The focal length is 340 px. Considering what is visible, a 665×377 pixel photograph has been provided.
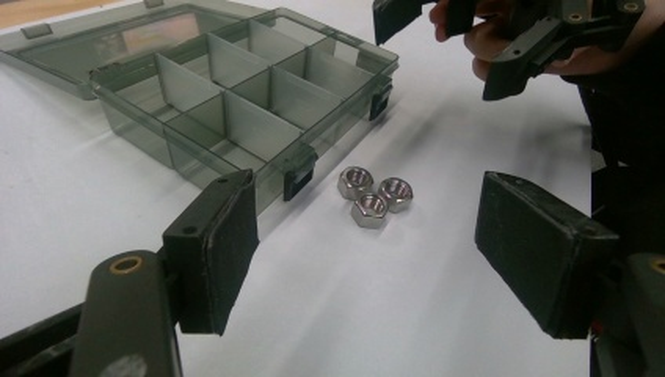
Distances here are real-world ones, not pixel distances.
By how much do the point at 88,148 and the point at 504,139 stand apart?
13.04 inches

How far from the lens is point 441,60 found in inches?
15.78

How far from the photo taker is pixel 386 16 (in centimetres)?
19.6

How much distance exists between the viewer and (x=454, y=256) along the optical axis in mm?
211

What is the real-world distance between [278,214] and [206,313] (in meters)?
0.136

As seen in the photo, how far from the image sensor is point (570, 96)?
0.392 meters

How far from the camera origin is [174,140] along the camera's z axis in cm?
18.7

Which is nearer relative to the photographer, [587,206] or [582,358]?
[582,358]

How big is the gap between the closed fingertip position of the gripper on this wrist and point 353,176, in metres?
0.117

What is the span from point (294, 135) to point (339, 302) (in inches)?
3.97

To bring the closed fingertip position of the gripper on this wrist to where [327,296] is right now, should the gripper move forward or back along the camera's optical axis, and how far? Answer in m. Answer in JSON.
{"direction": "forward", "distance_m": 0.068}

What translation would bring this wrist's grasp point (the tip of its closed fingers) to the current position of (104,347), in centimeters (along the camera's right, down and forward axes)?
(-4.5, 2.3, -5.9)

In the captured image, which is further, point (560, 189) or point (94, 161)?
point (560, 189)

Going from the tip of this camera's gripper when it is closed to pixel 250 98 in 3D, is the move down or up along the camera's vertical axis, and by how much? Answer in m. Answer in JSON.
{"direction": "up", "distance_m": 0.067}

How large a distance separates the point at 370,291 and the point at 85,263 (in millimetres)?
148

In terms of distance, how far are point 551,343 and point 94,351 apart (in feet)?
0.694

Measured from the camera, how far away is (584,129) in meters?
0.347

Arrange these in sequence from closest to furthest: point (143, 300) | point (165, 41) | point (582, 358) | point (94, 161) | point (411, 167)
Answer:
point (143, 300) → point (582, 358) → point (94, 161) → point (411, 167) → point (165, 41)

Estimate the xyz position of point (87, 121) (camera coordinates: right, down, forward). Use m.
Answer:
(-0.174, -0.047, 0.239)

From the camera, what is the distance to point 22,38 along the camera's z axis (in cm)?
28.1

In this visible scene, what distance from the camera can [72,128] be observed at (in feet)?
0.764

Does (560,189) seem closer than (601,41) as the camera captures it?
No

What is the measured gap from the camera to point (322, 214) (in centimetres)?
21.6

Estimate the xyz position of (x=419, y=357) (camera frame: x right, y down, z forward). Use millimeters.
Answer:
(42, 82, 166)

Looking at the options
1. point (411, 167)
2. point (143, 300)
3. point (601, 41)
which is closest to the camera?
point (143, 300)

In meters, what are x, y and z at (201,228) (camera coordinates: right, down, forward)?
(-0.029, 0.009, 0.074)

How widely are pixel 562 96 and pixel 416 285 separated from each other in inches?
13.11
